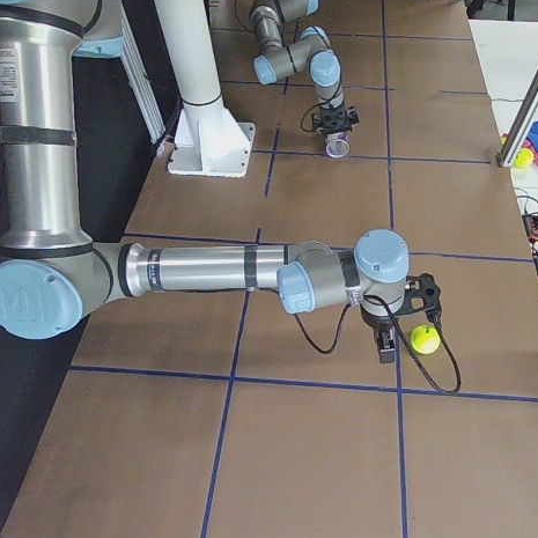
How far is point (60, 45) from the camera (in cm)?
55.0
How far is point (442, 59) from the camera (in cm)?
182.3
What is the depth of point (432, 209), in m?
1.328
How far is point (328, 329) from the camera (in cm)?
109.0
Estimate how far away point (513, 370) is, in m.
1.033
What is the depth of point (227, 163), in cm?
142.4
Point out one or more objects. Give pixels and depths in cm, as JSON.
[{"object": "yellow tennis ball by post", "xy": [524, 156], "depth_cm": 154.4}]
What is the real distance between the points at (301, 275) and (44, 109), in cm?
39.8
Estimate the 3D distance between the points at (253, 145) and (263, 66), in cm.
33.0
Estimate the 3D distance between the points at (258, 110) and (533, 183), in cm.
104.6
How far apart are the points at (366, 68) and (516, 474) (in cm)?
154.0
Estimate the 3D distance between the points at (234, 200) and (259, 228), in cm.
14.2
